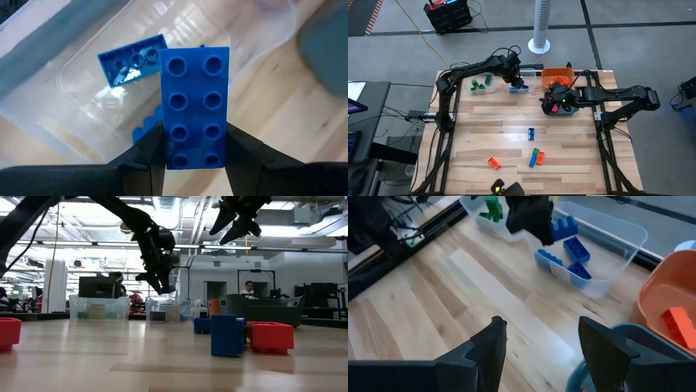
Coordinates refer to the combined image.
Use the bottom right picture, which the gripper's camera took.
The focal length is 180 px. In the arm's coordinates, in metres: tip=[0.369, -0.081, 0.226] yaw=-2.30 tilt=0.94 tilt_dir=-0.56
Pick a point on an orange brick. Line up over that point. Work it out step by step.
Orange brick: at (677, 321)
Going straight down, the gripper lands at: (563, 377)
Gap right in the image ≈ 0.184 m
Gap up in the image ≈ 0.068 m
Image right, in the arm's axes = (cos(yaw), sin(yaw)) = (cos(-2.30), sin(-2.30)) = (-0.666, -0.746)
Image up, in the arm's axes = (-sin(yaw), cos(yaw)) = (0.746, -0.666)
Move = gap right · image right + gap up · image up = 0.184 · (-0.666, -0.746) + 0.068 · (0.746, -0.666) = (-0.072, -0.183) m
Target = tip + move = (0.369, -0.081) + (-0.072, -0.183) = (0.297, -0.264) m
Distance to move = √((-0.072)² + (-0.183)²) = 0.197 m
Lined up already (within 0.02 m)? 0.197 ≥ 0.02, so no
